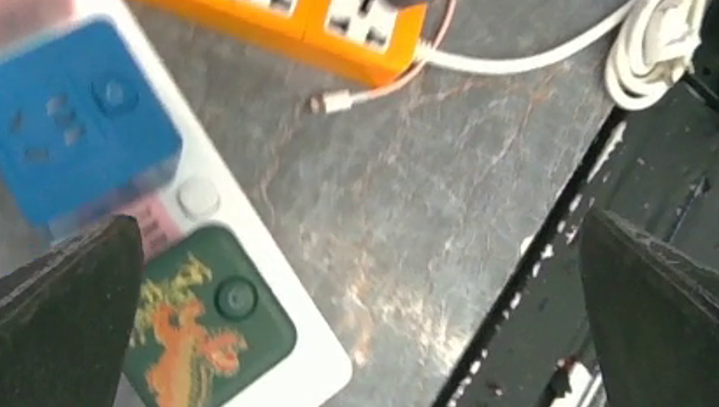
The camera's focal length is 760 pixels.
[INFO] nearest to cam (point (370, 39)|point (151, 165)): Point (151, 165)
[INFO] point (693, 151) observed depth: 450 millimetres
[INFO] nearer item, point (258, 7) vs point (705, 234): Point (258, 7)
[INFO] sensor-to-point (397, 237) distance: 389 millimetres
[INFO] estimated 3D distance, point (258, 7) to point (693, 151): 274 millimetres
